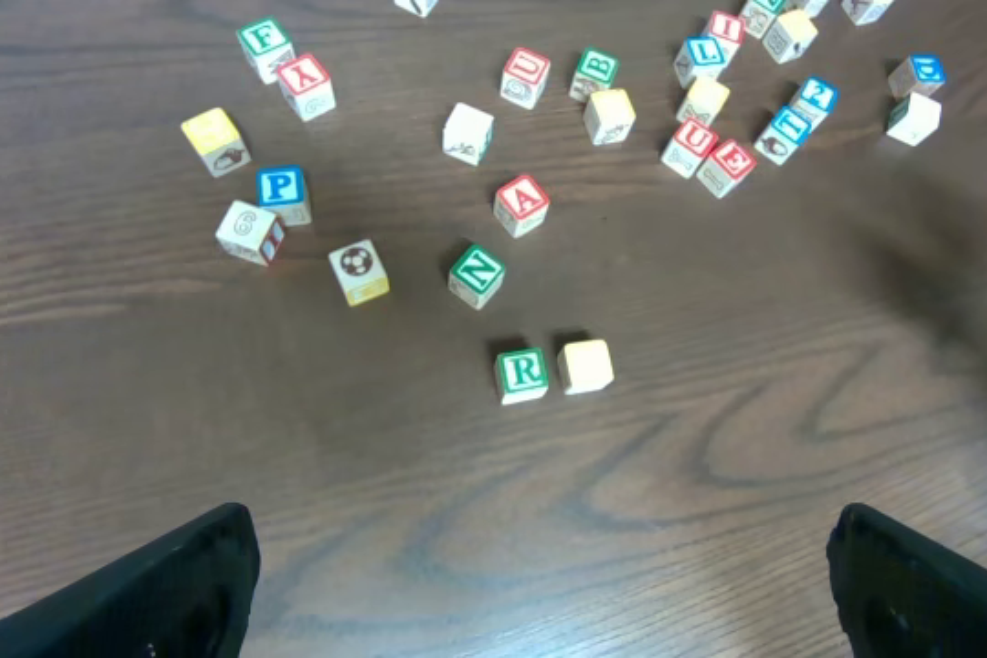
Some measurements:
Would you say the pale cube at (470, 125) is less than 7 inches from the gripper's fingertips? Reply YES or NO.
NO
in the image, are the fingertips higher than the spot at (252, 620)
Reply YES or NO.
YES.
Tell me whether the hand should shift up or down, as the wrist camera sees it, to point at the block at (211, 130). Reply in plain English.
Head up to aim at the block at (211, 130).
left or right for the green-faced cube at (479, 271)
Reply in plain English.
Left for the green-faced cube at (479, 271).
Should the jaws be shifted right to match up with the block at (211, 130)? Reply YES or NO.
NO
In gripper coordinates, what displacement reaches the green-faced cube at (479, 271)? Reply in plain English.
Move the gripper 1.6 inches to the left, 2.9 inches down and 12.6 inches forward.
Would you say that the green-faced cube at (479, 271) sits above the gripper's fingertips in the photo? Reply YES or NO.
YES.
